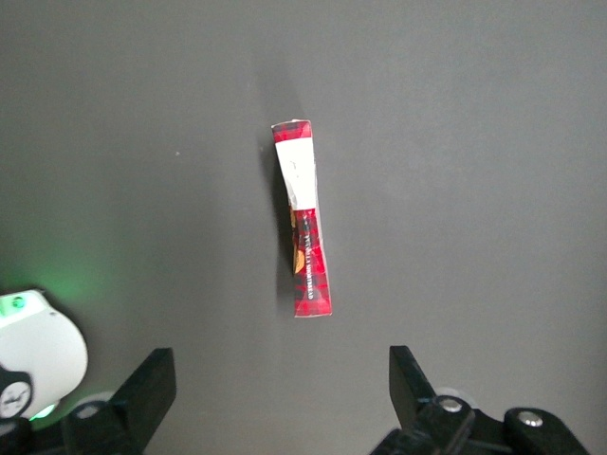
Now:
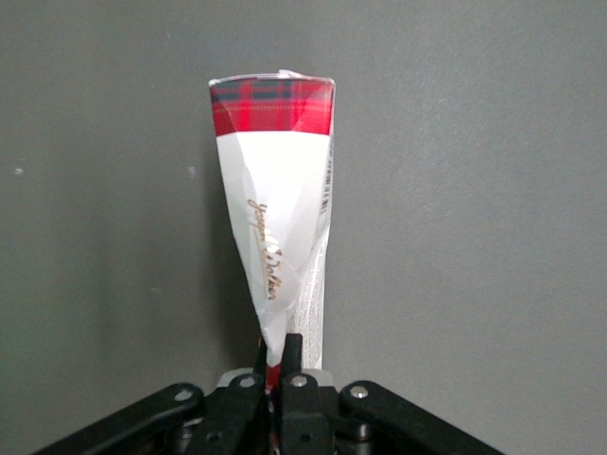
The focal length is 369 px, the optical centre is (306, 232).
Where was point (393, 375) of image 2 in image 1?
[363, 246]
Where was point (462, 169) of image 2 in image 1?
[391, 141]
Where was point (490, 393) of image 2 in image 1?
[412, 253]
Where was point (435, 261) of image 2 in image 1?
[381, 187]
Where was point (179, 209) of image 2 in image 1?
[255, 168]
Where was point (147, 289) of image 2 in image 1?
[240, 208]
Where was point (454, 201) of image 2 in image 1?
[388, 157]
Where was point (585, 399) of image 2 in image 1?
[459, 253]
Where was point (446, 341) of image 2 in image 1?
[388, 227]
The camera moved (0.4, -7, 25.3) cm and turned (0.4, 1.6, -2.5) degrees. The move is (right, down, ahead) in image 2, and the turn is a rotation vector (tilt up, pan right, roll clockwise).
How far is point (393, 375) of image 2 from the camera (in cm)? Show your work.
Match in image 1: (363, 246)
Lens distortion: small
With the camera's turn undone = (363, 246) rotated by (-0.4, -1.6, 2.5) degrees = (352, 251)
Shift in y = 251 − 375 = -124 px
Pixels from centre = 251 − 232 = 19 px
Depth = (focal length × move down − pixels from centre × move ahead) ÷ shift = (369 × (-7) − 19 × 25.3) ÷ (-124) = (-2583 − 480.7) ÷ (-124) = -3063.7 ÷ (-124) = 24.7 cm
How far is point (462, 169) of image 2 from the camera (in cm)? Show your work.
Match in image 1: (391, 141)
Lens distortion: small
With the camera's turn undone = (391, 141) rotated by (-0.4, -1.6, 2.5) degrees = (384, 148)
Shift in x = 384 − 462 = -78 px
Pixels from centre = 384 − 306 = 78 px
Depth = (focal length × move right − pixels from centre × move ahead) ÷ shift = (369 × 0.4 − 78 × 25.3) ÷ (-78) = (147.6 − 1973.4) ÷ (-78) = -1825.8 ÷ (-78) = 23.4 cm
